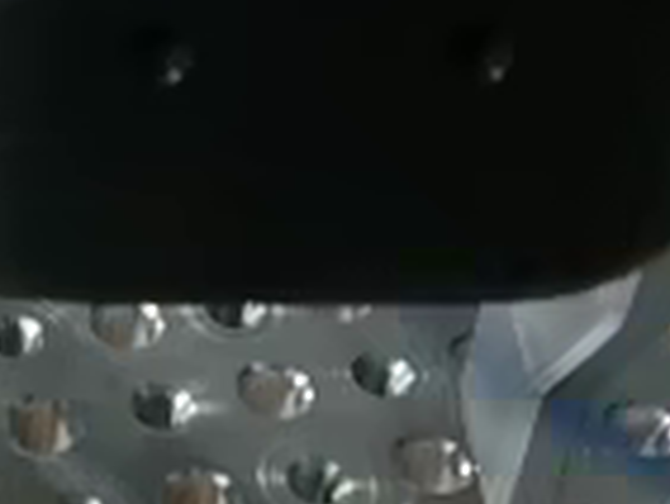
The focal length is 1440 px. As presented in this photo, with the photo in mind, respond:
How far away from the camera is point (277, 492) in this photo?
0.159 metres

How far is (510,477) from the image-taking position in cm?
15.9

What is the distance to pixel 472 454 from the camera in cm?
16.9

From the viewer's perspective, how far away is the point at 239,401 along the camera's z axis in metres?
0.168

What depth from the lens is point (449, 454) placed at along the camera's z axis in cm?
17.0

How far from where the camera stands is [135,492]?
154 mm

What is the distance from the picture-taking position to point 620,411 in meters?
0.181

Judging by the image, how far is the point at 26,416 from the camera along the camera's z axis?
0.159 metres
